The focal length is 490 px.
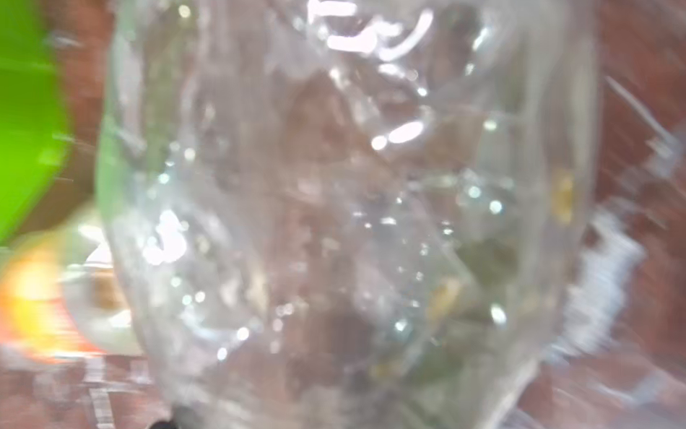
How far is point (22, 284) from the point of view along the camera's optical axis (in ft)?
0.634

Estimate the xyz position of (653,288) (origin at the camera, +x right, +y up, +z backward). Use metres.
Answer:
(0.081, -0.018, -0.142)

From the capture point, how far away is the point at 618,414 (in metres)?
0.149

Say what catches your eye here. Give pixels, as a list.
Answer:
- crumpled clear bottle [350, 149]

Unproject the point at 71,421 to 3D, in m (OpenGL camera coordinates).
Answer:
(-0.162, -0.114, -0.284)

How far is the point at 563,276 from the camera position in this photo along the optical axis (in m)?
0.152

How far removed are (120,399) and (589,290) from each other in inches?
9.09

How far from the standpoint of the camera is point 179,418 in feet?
0.305

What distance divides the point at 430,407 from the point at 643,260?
6.9 cm

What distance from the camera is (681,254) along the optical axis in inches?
5.46

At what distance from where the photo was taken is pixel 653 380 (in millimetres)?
144

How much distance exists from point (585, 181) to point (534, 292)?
0.034 m

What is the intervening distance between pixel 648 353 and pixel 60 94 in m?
0.295

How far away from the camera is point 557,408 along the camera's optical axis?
0.156 metres

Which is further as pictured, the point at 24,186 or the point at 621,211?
the point at 24,186

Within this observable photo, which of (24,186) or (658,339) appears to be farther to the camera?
(24,186)

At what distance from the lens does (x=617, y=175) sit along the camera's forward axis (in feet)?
0.471
